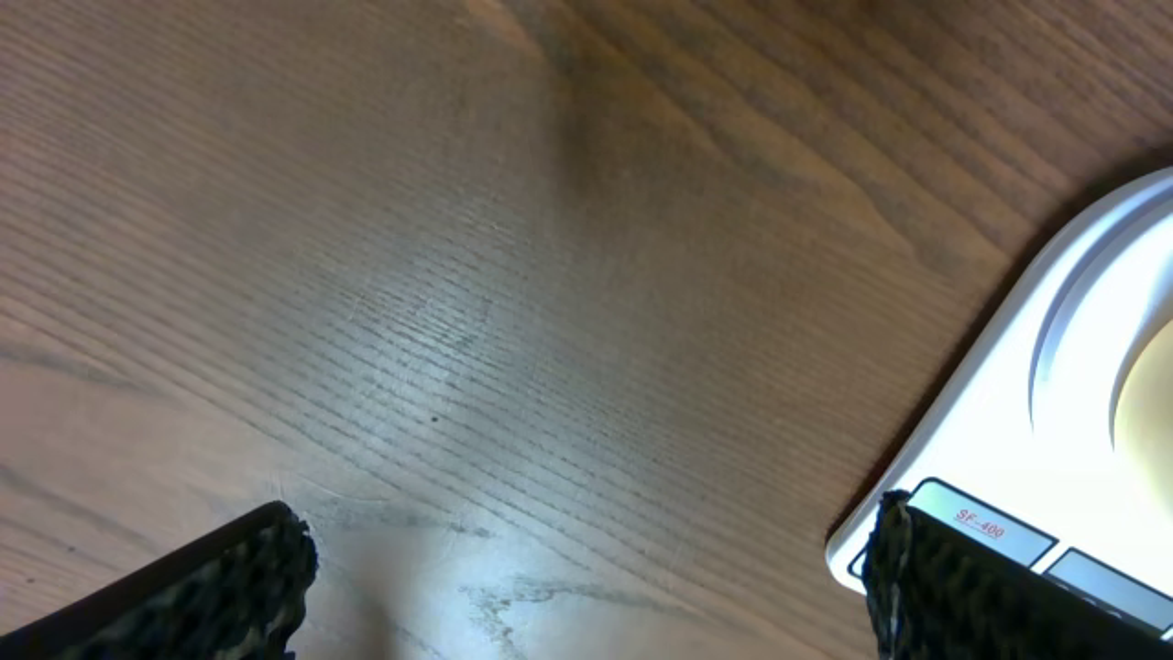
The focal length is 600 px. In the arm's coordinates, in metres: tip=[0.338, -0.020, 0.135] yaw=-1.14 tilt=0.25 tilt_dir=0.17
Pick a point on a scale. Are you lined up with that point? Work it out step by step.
Scale: at (1008, 466)
Spot straight below the gripper: (564, 338)
Gap right in the picture ≈ 0.172 m
Gap up in the picture ≈ -0.046 m
Picture right, in the arm's axes = (cos(yaw), sin(yaw)) = (cos(-1.14), sin(-1.14)) = (0.418, -0.909)
Picture up, in the arm's axes = (-sin(yaw), cos(yaw)) = (0.909, 0.418)
Move = gap right × picture right + gap up × picture up = 0.172 × (0.418, -0.909) + (-0.046) × (0.909, 0.418) = (0.030, -0.176) m
Goal = tip + move = (0.338, -0.020) + (0.030, -0.176) = (0.368, -0.196) m
Length of the move = √(0.030² + (-0.176)²) = 0.179 m
Lined up (within 0.02 m)? 0.179 ≥ 0.02, so no
